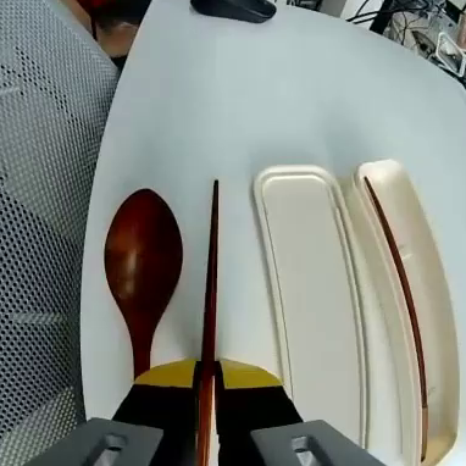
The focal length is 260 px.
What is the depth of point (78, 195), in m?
0.159
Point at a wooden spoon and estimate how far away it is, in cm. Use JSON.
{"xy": [144, 248], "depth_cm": 12.4}
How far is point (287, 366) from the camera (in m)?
0.121
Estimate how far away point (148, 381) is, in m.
0.085
